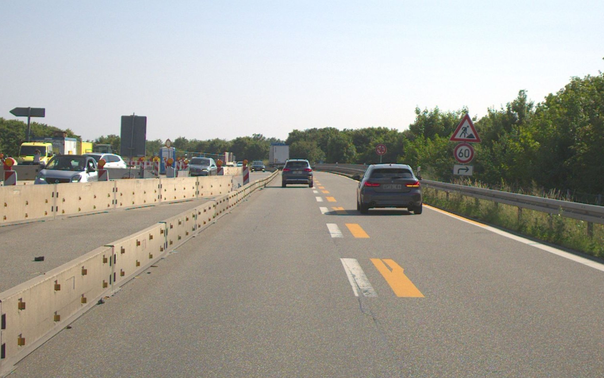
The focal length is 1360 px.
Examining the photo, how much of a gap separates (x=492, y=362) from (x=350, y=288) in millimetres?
5597

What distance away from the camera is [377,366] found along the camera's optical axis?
32.5ft

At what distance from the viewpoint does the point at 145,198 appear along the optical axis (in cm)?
4108

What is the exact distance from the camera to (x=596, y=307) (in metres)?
14.1

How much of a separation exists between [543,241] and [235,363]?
638 inches

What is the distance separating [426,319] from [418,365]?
2.76 metres

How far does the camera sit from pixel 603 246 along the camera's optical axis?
22661 millimetres

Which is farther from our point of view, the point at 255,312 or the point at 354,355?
the point at 255,312

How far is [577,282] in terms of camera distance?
16.9 meters

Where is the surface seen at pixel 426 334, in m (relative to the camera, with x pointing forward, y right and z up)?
(11.77, 1.08, -1.25)

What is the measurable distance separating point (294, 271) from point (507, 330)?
20.3 feet

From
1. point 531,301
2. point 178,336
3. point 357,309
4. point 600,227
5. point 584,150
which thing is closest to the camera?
point 178,336

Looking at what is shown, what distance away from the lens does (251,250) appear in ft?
72.2

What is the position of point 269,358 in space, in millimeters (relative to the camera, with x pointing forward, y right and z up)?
(10175, -242, -1260)

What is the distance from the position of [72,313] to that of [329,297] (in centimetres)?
404

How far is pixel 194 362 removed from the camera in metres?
9.89

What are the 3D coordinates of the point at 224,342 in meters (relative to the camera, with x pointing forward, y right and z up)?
(11.10, -0.63, -1.24)

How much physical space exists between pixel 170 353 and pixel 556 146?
1608 inches

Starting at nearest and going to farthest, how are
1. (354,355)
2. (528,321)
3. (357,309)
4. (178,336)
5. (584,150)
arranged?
(354,355) < (178,336) < (528,321) < (357,309) < (584,150)

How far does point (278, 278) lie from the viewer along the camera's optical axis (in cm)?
1693

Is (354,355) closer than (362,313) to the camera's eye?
Yes

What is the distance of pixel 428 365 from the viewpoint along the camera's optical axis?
32.8ft

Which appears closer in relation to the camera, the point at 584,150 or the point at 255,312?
the point at 255,312
